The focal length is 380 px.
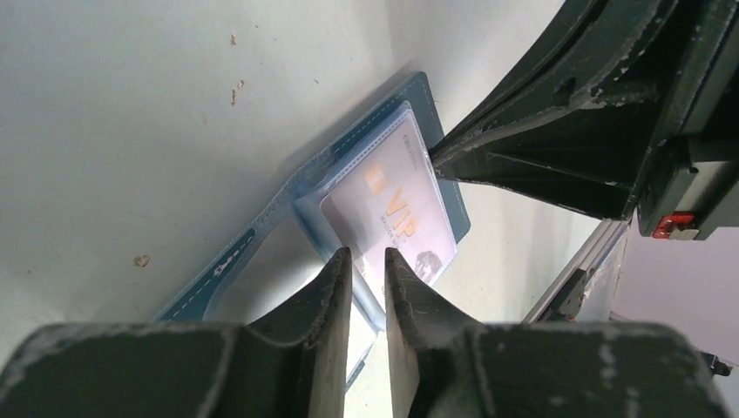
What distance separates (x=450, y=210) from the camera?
205mm

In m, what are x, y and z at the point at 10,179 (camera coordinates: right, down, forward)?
(-0.083, -0.007, 0.086)

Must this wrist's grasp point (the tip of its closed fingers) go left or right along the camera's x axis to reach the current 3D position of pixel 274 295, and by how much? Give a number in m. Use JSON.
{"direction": "left", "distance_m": 0.035}

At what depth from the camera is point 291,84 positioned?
12.8 centimetres

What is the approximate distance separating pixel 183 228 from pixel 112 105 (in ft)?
0.130

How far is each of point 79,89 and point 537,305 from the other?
401mm

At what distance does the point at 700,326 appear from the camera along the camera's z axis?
595 mm

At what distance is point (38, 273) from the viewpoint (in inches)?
3.72

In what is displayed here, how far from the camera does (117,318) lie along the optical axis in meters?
0.110

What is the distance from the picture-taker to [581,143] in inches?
5.15

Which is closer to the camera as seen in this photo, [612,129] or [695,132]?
[695,132]

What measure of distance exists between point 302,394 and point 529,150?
12.2cm

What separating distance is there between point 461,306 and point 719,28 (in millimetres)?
216

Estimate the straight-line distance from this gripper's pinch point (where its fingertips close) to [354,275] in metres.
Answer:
0.013

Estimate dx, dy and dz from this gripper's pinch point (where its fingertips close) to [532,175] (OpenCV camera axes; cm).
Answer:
(6.8, -3.2, 0.5)

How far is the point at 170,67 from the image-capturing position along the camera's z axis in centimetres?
10.2

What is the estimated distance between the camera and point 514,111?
0.125m

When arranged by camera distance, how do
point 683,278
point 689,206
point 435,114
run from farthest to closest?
point 683,278 → point 435,114 → point 689,206

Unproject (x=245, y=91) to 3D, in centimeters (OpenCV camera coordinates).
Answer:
(-4.0, -3.7, 11.8)

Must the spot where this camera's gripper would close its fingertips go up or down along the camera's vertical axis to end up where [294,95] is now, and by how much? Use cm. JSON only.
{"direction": "up", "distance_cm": 5.8}

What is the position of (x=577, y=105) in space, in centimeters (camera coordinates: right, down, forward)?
(5.6, -2.9, 10.2)

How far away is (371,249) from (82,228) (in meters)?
0.098

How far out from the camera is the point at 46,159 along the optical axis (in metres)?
0.089

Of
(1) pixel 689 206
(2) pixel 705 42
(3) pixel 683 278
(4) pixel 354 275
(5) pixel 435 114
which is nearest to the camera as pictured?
(2) pixel 705 42

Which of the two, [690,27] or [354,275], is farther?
[354,275]

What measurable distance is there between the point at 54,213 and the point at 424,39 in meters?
0.148

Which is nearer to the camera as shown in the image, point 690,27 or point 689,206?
point 690,27
